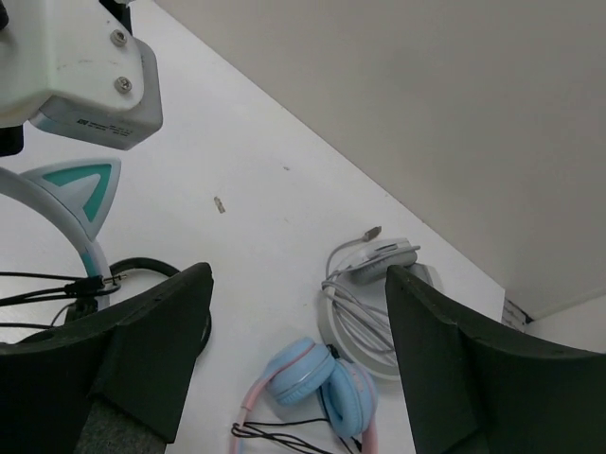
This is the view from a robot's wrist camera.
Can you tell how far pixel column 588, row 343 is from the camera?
It's 66.0 cm away.
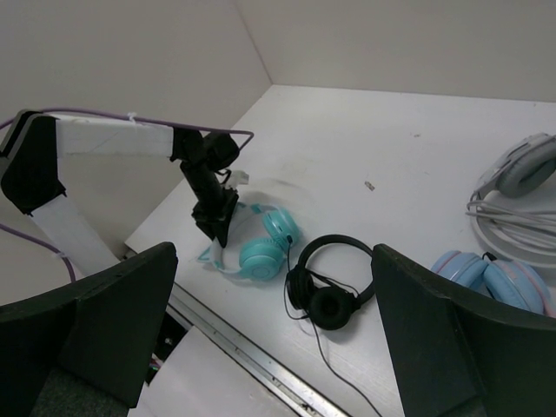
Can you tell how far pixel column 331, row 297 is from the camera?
It's 53.9 cm away.
